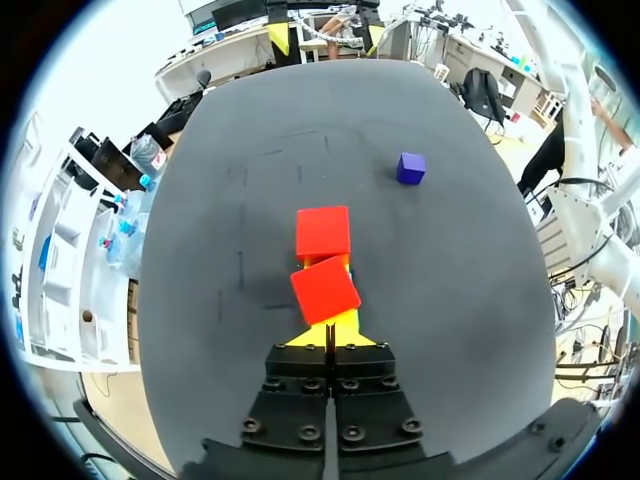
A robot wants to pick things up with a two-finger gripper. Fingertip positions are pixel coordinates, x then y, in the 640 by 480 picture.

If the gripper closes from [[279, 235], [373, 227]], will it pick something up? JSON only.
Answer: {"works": true}

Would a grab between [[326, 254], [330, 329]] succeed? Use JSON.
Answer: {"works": false, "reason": "finger_hits_object"}

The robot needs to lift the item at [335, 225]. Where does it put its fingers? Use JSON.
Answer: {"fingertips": [[284, 278], [366, 269]]}

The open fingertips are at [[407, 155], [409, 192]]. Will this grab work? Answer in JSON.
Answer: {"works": true}

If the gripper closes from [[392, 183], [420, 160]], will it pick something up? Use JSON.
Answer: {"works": true}

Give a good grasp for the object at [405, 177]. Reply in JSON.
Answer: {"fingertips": [[390, 170], [426, 175]]}

